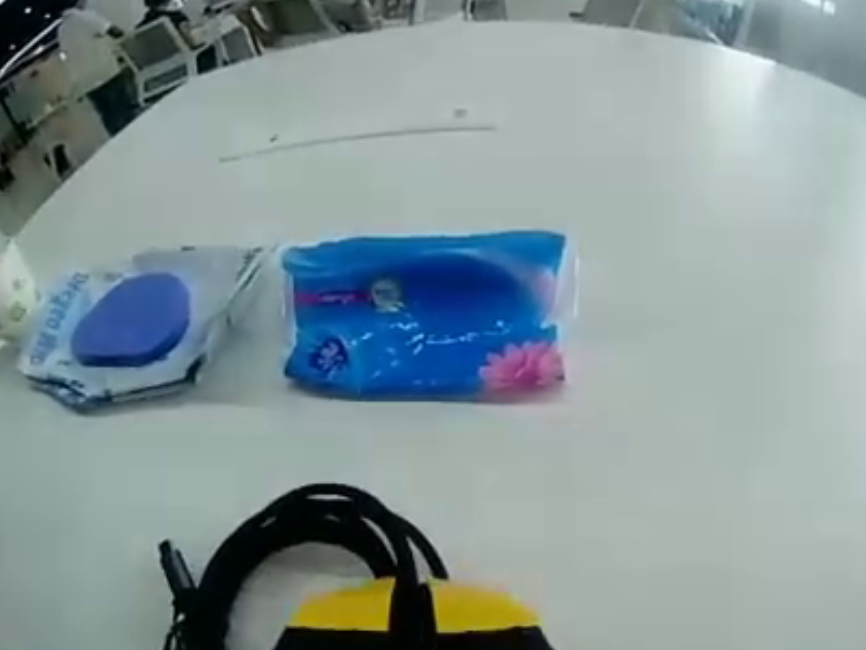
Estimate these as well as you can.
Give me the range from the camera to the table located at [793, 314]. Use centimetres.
19.5 centimetres or so.
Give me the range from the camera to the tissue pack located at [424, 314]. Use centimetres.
21.1 centimetres or so.
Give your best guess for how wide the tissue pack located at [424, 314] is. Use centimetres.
Somewhere near 7.5 centimetres.
